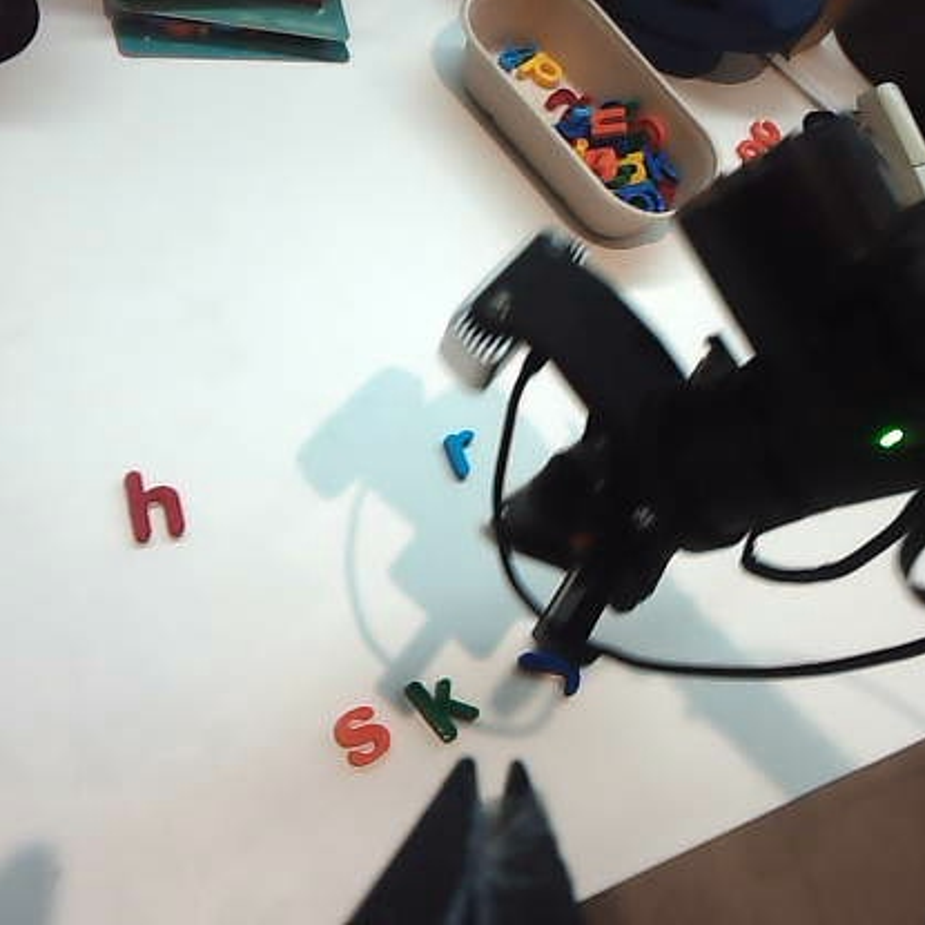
Measured from the fingertips, the red letter at [353, 729] is 14.6 in away.
